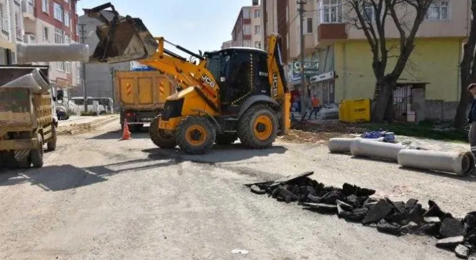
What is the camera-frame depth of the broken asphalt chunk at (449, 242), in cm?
496.5
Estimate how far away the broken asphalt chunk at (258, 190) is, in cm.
762.5
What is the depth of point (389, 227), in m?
5.500
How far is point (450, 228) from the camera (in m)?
5.273
